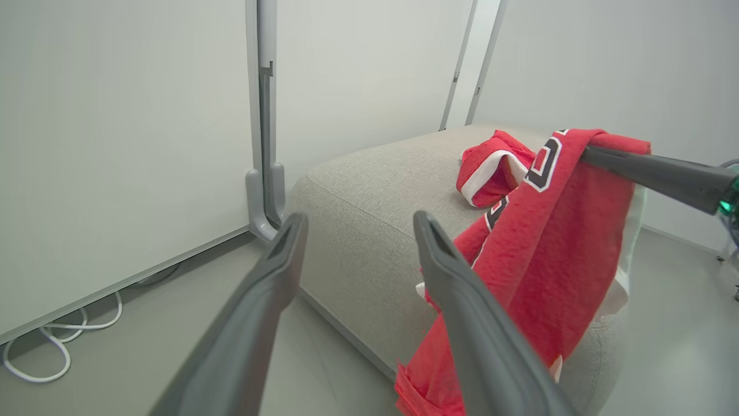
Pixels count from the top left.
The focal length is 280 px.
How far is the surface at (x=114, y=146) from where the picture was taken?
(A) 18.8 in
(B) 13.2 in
A
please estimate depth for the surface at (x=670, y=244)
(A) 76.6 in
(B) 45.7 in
B
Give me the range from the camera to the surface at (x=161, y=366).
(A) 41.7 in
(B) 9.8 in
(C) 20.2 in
C
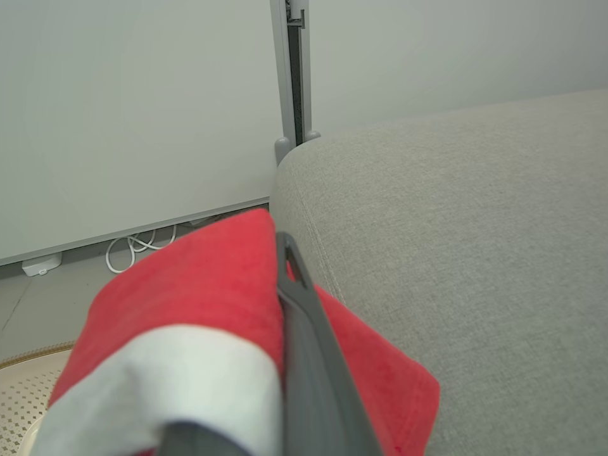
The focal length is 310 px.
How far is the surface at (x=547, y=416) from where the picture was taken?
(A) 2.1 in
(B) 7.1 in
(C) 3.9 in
B
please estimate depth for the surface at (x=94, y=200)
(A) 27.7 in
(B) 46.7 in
A
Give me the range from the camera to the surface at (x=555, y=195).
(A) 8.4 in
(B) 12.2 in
B
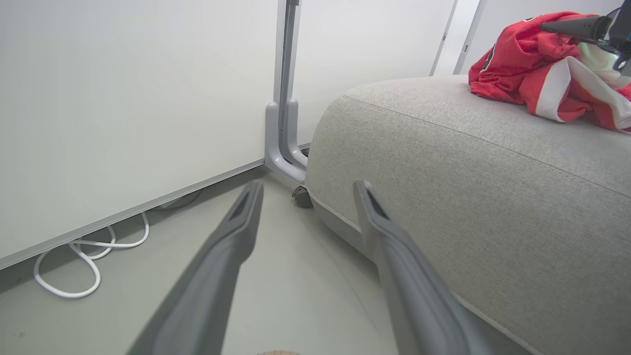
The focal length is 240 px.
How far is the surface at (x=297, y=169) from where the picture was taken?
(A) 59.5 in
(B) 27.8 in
B
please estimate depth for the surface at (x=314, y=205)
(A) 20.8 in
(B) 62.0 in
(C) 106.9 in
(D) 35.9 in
A
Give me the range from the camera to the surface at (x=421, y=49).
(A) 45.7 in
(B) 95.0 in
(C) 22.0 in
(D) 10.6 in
A
